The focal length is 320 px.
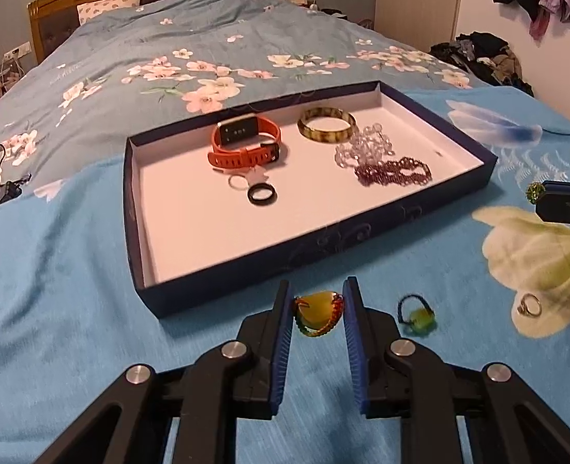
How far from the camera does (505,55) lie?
1.175 meters

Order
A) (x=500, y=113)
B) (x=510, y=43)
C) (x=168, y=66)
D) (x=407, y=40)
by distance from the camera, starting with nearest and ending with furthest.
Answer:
(x=500, y=113) → (x=168, y=66) → (x=510, y=43) → (x=407, y=40)

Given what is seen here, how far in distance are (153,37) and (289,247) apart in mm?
1231

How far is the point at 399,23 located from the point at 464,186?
7.919 ft

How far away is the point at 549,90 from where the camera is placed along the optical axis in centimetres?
108.0

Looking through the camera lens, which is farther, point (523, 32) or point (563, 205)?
point (523, 32)

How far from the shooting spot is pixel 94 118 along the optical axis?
0.470 metres

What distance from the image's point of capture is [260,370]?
0.259 feet

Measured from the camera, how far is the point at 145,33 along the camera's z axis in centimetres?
102.3

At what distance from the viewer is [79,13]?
1325 mm

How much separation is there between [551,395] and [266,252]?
0.198m

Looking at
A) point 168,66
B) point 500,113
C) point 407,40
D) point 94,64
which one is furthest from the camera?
point 407,40

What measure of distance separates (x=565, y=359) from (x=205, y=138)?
359 mm

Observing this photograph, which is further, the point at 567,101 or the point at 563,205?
the point at 567,101

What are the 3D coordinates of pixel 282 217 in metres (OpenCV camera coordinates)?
(-0.002, -0.010, 0.235)

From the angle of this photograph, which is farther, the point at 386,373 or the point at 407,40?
the point at 407,40

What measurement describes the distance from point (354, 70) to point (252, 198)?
60.2cm

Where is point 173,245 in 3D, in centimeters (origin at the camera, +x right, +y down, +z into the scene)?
(-8.1, 1.0, 22.0)

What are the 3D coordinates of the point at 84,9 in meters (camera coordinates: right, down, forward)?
(-1.312, -1.324, 1.319)

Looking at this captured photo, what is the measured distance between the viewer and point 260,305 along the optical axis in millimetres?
187

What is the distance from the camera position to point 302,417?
0.458 feet

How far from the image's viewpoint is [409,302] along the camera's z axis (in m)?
0.182

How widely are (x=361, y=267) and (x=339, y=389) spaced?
8.2cm
